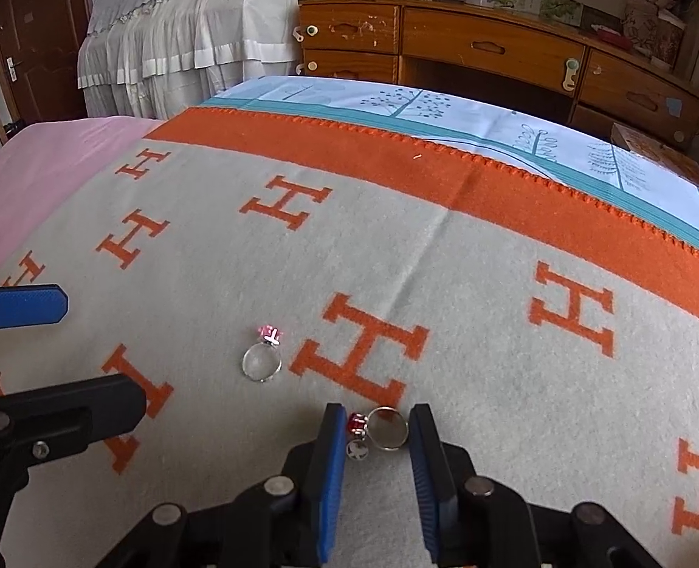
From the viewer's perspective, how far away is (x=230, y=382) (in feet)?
0.460

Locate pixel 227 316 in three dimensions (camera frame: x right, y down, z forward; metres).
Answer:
(-0.056, 0.014, 0.164)

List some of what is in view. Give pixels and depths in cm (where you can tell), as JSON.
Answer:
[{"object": "pink-stone ring", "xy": [262, 358]}, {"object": "red-stone ring", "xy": [385, 428]}, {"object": "blanket", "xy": [497, 386], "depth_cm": 13.3}]

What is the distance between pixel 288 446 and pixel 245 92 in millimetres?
415

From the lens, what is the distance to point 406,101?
13.59 inches

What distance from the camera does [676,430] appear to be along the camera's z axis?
107mm

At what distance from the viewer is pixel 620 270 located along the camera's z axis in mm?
172

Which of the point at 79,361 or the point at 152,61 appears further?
the point at 152,61

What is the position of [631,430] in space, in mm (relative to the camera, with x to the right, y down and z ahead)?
(116, 58, 112)

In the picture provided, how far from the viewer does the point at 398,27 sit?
85.0 cm

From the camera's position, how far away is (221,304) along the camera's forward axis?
0.169 m

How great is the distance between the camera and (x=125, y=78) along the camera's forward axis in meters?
1.275

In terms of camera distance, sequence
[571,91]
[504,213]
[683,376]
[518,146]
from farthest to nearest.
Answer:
[571,91]
[518,146]
[504,213]
[683,376]

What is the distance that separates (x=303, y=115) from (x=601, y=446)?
33.1 cm

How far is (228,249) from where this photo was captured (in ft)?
0.639

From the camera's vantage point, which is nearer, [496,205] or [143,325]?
[143,325]

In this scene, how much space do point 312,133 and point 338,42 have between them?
0.911 metres

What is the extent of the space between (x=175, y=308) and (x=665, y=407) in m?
0.237
